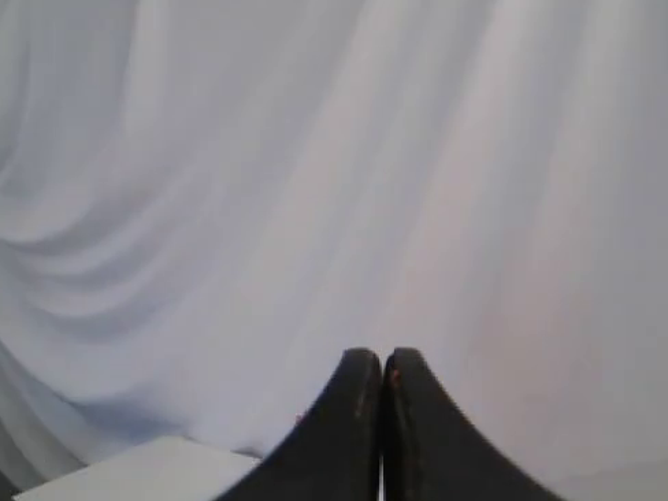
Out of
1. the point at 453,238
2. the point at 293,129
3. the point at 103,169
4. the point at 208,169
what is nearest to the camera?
the point at 453,238

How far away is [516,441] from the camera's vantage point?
0.728 metres

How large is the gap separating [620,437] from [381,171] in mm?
375

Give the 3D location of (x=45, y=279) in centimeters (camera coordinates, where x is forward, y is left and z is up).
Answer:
(138.1, 56.9, -5.8)

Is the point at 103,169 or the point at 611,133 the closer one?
the point at 611,133

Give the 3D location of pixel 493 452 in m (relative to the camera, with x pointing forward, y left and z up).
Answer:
(0.082, -0.019, -0.025)

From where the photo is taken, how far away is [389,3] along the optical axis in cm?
72.8

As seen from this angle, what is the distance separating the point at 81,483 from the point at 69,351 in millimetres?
364

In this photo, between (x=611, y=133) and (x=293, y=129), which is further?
(x=293, y=129)

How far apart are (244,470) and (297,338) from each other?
0.241 m

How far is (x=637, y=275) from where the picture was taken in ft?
1.973

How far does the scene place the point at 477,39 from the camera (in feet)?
2.166

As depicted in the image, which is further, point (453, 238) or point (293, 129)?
point (293, 129)

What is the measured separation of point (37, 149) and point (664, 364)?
113.2cm

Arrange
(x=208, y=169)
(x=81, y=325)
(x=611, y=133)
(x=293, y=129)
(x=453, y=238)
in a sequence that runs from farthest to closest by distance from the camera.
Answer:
(x=81, y=325)
(x=208, y=169)
(x=293, y=129)
(x=453, y=238)
(x=611, y=133)

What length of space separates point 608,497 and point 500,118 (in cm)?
39.8

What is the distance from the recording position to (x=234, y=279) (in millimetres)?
997

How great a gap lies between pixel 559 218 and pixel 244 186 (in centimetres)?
46.2

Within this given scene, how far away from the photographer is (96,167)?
1177mm

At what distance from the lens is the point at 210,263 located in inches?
40.38

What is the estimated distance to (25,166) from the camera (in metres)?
1.337

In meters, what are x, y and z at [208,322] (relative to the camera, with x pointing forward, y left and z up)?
(1.055, 0.192, -0.111)

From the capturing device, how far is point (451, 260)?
0.730 metres
